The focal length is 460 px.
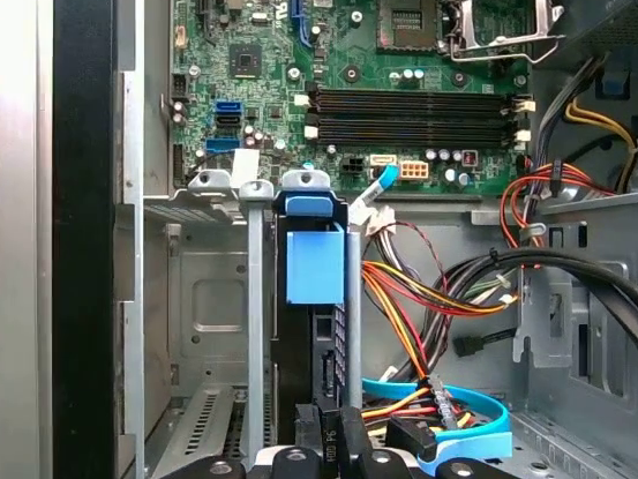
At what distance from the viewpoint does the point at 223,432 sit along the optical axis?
22.5cm

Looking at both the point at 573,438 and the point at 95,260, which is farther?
the point at 573,438

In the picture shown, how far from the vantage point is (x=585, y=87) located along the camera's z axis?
1.010 feet

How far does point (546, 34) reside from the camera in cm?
29.7

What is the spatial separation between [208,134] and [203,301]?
11.2cm

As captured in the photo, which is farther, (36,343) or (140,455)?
(36,343)

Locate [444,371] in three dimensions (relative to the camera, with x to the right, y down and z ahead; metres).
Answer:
(0.089, 0.094, 0.326)

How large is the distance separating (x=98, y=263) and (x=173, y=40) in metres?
0.208

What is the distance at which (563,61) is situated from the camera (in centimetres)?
32.0

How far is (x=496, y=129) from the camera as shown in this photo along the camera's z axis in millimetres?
312

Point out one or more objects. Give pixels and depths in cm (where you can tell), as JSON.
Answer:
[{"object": "blue data cable", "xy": [477, 444]}, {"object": "drive cage", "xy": [208, 309], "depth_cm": 30.9}, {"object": "disk", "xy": [323, 345], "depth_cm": 16.8}]

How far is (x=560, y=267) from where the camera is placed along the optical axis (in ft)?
0.831

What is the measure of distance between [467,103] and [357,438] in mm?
254

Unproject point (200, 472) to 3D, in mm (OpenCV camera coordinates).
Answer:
(-26, 51, 97)

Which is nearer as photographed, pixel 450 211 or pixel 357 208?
pixel 357 208

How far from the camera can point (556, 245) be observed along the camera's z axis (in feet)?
1.063

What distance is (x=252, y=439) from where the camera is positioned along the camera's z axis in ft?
0.534

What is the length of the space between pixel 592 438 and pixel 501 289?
106 millimetres
